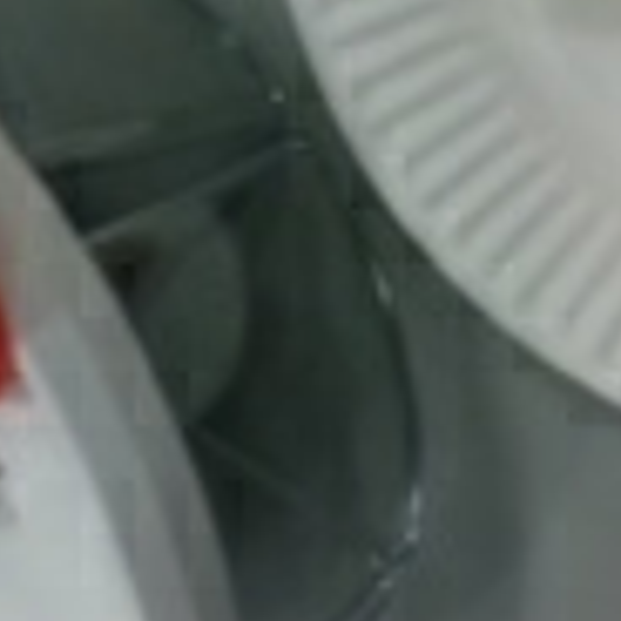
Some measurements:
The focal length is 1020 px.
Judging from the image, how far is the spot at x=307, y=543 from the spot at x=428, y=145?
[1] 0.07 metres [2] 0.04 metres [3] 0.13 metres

3

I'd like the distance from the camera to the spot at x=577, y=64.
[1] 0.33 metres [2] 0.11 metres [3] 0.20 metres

3

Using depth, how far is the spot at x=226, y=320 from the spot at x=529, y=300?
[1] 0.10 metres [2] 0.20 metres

1

